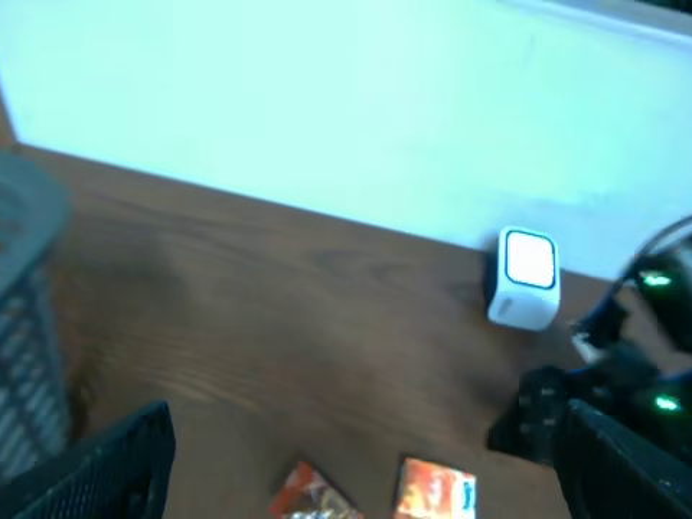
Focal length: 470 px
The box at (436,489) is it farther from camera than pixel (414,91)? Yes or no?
No
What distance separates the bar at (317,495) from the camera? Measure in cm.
Its depth is about 41 cm.
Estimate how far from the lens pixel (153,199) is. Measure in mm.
Close to 711 mm.
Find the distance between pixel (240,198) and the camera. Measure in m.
Around 0.74 m.
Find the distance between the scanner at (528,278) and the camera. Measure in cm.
Maybe 62 cm.
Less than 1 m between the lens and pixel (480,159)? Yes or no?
Yes
